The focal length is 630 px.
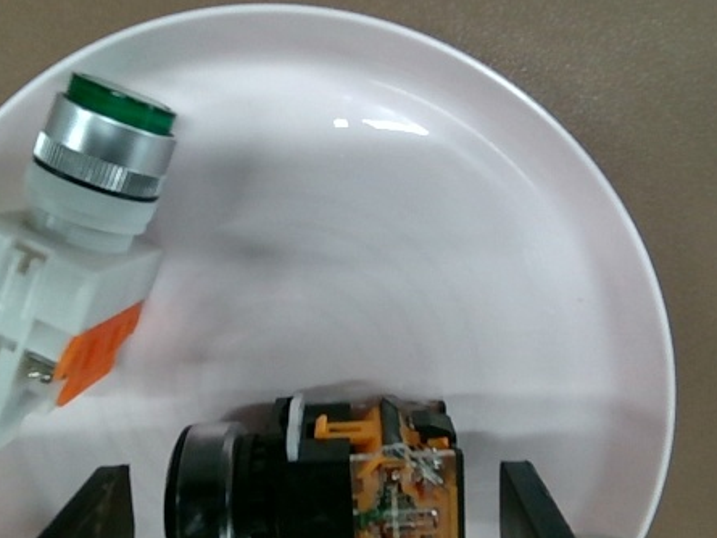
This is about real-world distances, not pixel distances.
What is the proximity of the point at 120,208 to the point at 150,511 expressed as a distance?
0.087m

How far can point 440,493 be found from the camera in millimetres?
140

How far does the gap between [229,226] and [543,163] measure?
0.249 feet

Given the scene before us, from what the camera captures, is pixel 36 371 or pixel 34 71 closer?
pixel 36 371

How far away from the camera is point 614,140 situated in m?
0.149

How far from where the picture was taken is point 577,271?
14.6cm

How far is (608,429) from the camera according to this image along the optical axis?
0.500ft

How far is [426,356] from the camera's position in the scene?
6.21 inches

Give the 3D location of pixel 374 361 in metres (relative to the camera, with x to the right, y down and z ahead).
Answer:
(0.004, 0.023, 0.159)

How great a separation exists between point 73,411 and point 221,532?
0.055 metres

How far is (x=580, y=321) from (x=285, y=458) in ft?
0.250

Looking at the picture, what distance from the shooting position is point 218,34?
13.4 centimetres

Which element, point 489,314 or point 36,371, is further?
point 489,314

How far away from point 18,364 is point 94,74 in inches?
2.52

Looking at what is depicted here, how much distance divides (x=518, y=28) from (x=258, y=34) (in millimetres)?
60

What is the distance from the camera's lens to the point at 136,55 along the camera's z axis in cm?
13.4

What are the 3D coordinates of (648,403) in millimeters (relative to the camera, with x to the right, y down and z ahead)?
(68, 31, 146)

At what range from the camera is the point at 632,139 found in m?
0.148

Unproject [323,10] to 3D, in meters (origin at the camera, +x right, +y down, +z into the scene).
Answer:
(-0.007, -0.054, 0.128)

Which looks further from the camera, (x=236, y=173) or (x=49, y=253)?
(x=236, y=173)

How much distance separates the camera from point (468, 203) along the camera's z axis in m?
0.147
